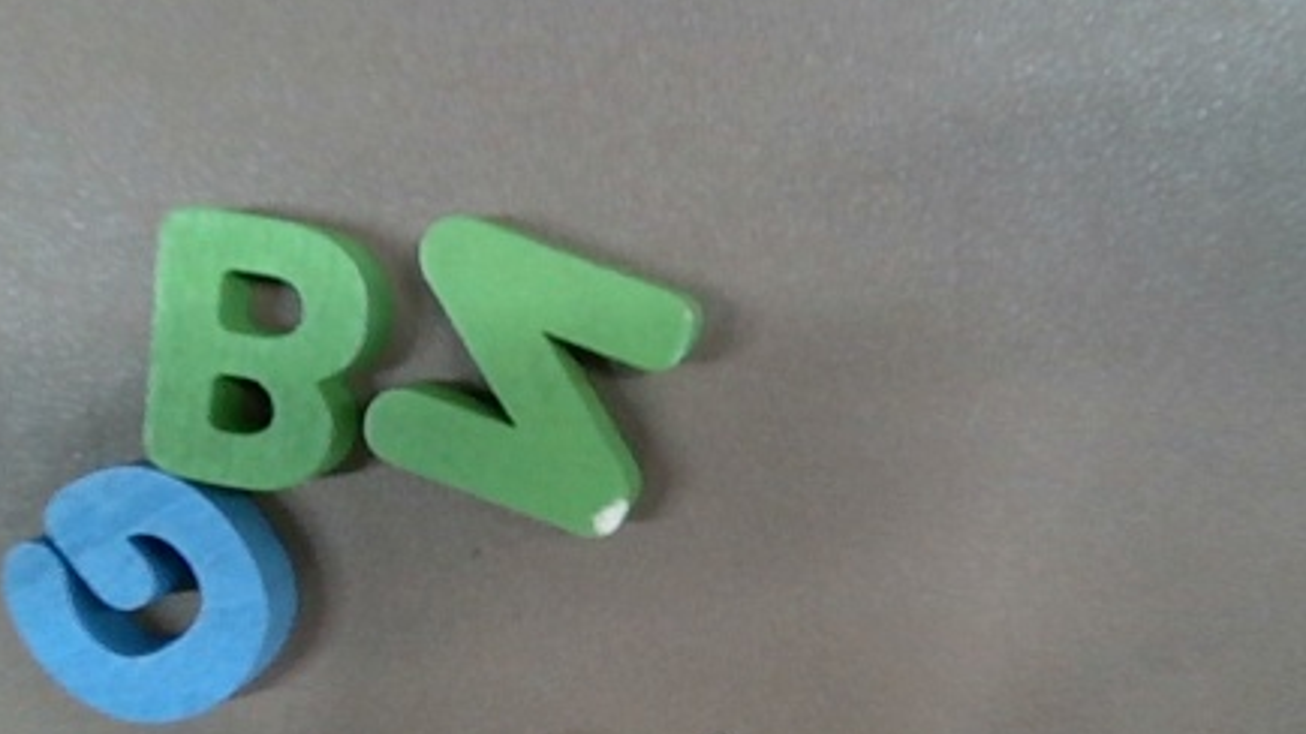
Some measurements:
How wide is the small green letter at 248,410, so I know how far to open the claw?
0.9 inches
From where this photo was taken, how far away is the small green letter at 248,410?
5.4 inches
